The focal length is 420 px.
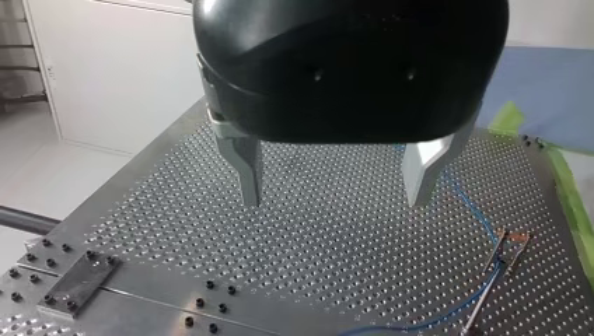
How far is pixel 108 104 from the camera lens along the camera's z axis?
189.4 cm

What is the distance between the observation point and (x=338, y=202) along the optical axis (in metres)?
0.745

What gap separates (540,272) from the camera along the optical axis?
0.649m

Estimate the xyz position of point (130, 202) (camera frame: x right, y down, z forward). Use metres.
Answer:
(-0.276, 0.034, 0.688)

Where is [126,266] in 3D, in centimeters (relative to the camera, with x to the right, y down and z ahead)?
(-23.6, 11.5, 57.6)

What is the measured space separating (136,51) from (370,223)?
1.399 meters

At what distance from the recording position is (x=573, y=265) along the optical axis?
2.194 feet

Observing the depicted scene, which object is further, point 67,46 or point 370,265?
point 67,46

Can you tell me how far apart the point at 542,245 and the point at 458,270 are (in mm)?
179

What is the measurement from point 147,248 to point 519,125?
88.7cm

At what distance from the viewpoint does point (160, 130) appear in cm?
190.3

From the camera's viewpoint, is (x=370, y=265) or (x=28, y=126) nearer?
(x=370, y=265)

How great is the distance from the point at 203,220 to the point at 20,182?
61.23 inches

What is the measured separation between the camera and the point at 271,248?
0.634 meters

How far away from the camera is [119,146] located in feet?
6.596

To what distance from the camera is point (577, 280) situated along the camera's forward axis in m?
0.642

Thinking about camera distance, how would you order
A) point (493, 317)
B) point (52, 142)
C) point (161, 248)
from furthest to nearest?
1. point (52, 142)
2. point (161, 248)
3. point (493, 317)
